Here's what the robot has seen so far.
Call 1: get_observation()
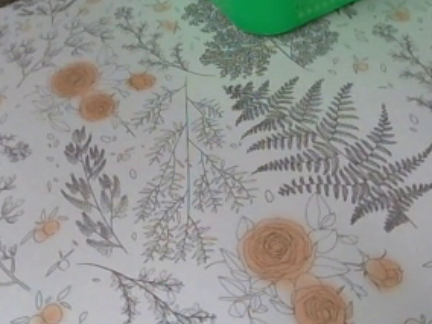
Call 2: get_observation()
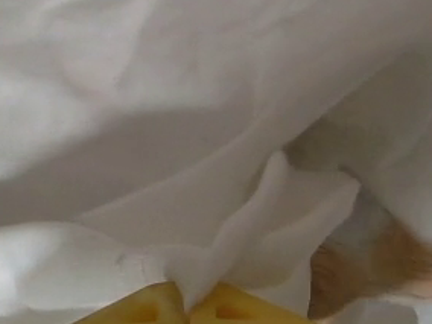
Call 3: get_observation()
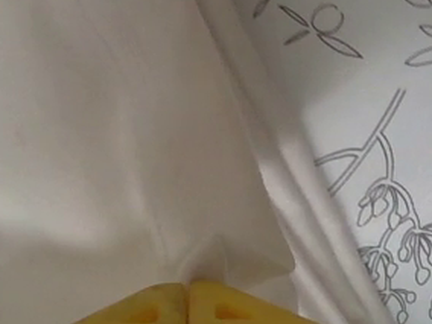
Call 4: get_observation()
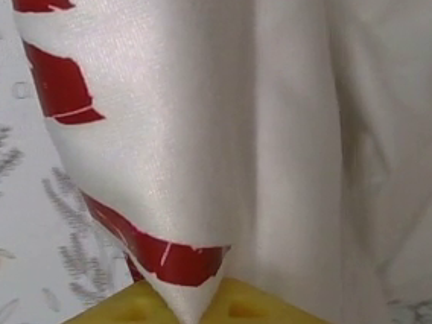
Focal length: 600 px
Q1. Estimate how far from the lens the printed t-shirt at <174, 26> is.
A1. 3.1 inches

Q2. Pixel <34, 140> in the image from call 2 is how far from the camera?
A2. 10.7 inches

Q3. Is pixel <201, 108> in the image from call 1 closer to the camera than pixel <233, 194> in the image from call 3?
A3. no

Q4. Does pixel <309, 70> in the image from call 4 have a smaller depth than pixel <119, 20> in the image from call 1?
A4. yes

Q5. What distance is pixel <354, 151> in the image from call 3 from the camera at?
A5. 5.5 inches

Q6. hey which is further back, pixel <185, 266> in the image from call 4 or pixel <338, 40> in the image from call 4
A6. pixel <338, 40> in the image from call 4

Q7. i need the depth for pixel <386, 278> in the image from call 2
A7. 8.2 inches

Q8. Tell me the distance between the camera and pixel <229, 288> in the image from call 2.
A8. 3.6 inches

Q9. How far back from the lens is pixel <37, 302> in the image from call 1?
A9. 13.3 inches

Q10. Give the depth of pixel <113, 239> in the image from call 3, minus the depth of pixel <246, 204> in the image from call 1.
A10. -8.8 inches

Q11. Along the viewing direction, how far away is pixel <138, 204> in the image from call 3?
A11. 5.3 inches

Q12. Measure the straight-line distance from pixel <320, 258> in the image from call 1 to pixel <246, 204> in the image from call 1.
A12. 2.1 inches

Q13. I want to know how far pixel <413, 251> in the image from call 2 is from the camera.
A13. 8.0 inches

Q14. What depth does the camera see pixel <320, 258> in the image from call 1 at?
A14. 13.3 inches

